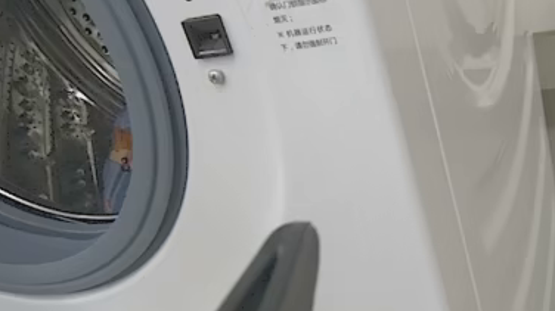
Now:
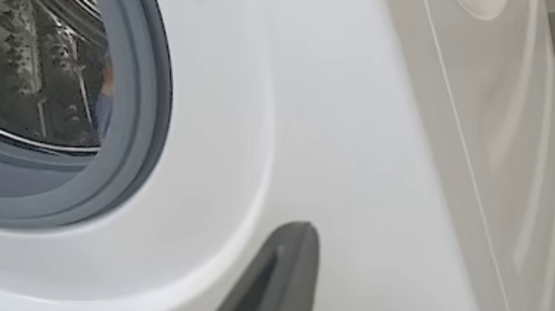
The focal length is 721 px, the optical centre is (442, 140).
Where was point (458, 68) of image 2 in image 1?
[456, 158]
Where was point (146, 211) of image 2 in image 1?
[153, 281]
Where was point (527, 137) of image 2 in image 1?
[519, 218]
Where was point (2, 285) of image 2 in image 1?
out of view
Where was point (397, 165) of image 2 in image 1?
[397, 252]
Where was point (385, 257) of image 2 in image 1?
out of view
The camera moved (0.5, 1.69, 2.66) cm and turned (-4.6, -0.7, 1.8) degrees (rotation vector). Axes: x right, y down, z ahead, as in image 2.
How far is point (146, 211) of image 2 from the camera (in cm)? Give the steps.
In image 1: (153, 281)
Lens distortion: small
With the camera's turn undone = (153, 281) rotated by (4.6, 0.7, -1.8) degrees = (170, 230)
Disparity in x = 170 - 146 = 24 px
Pixels from centre = 170 - 442 = -272 px
Depth = (focal length * move right - pixels from centre * move ahead) / disparity = (721 * 0.5 - (-272) * 2.66) / 24 = (360.5 - (-723.52)) / 24 = 1084.02 / 24 = 45.2 cm
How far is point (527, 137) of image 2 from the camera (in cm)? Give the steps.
In image 1: (519, 218)
Lens distortion: small
With the camera's turn undone = (519, 218) rotated by (4.6, 0.7, -1.8) degrees = (529, 157)
Disparity in y = 157 - 137 = 20 px
Pixels from centre = 157 - 140 = 17 px
Depth = (focal length * move down - pixels from centre * move ahead) / disparity = (721 * 1.69 - 17 * 2.66) / 20 = (1218.49 - 45.22) / 20 = 1173.27 / 20 = 58.7 cm
